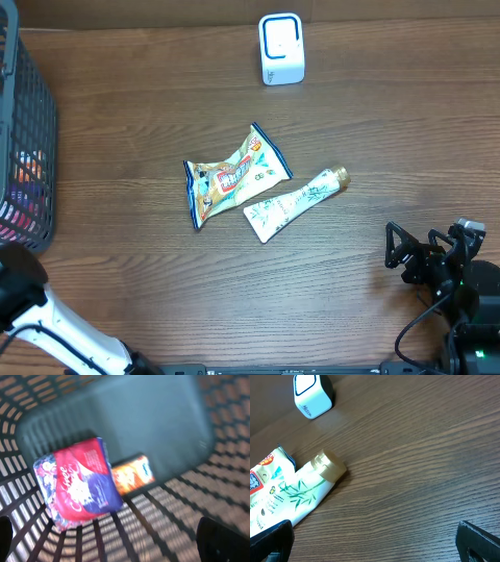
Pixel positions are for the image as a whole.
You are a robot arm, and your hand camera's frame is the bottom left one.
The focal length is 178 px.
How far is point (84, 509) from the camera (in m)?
0.286
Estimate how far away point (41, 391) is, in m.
0.267
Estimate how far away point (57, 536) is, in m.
0.277
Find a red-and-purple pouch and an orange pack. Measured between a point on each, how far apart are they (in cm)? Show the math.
Red-and-purple pouch: pixel (76, 486), depth ≈ 28.6 cm
Orange pack: pixel (133, 474), depth ≈ 33.2 cm
Offset in the image plane ≈ 10.0 cm
Depth offset = 33.2 - 28.6 = 4.6 cm
Distance = sqrt(offset in the image plane^2 + depth offset^2) = sqrt(10.0^2 + 4.6^2) = 11.0 cm
